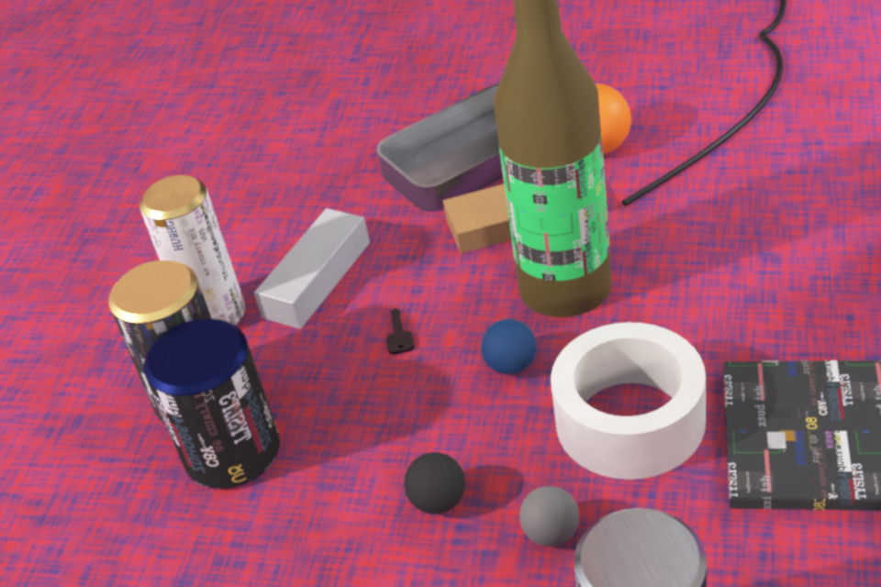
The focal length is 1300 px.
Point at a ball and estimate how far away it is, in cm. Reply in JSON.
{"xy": [549, 516], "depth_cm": 85.2}
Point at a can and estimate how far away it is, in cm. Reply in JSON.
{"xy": [193, 240], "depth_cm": 100.9}
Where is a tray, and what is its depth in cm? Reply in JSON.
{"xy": [445, 153], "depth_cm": 121.6}
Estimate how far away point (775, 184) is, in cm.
112.1
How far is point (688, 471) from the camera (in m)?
0.908
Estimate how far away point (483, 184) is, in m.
1.172
